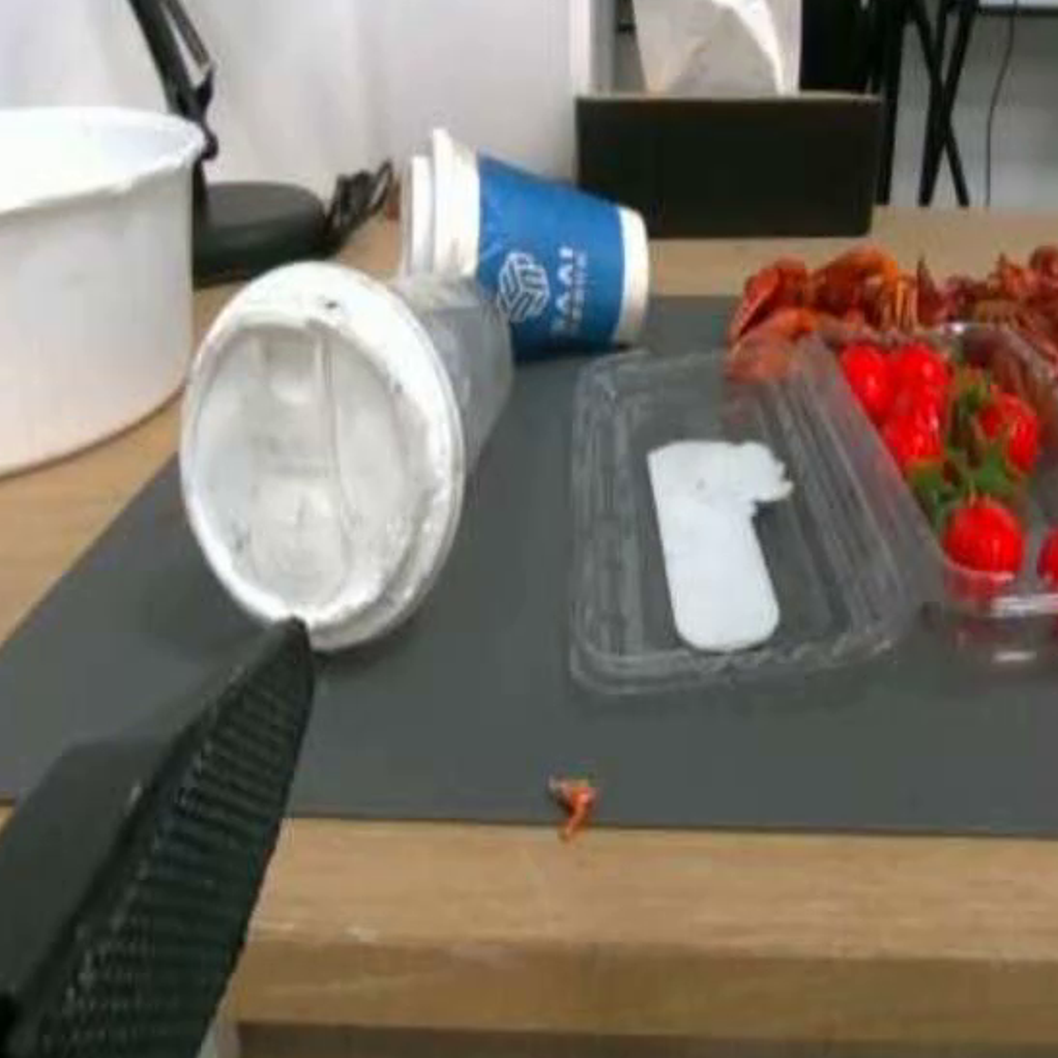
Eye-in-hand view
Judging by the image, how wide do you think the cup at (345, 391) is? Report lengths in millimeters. Around 85 millimeters, I'd say.
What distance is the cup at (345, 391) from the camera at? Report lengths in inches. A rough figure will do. 11 inches.
